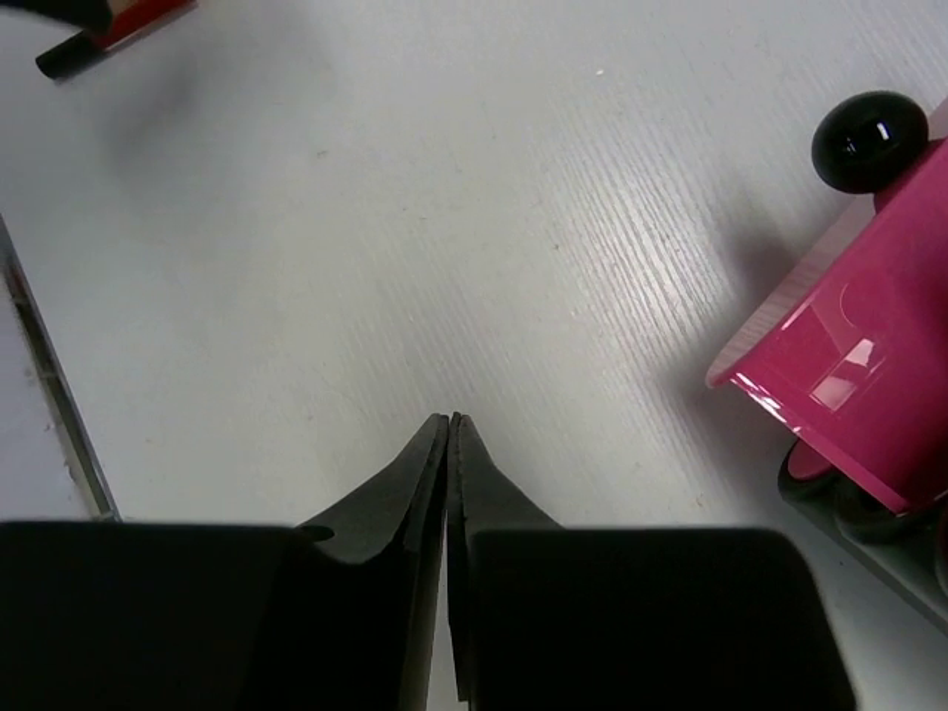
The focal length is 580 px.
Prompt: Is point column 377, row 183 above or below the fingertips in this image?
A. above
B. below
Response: A

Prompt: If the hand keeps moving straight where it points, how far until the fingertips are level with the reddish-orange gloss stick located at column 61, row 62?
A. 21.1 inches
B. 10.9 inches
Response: B

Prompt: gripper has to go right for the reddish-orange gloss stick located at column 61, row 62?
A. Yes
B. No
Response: B

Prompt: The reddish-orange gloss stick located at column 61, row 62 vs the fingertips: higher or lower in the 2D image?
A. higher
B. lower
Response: A

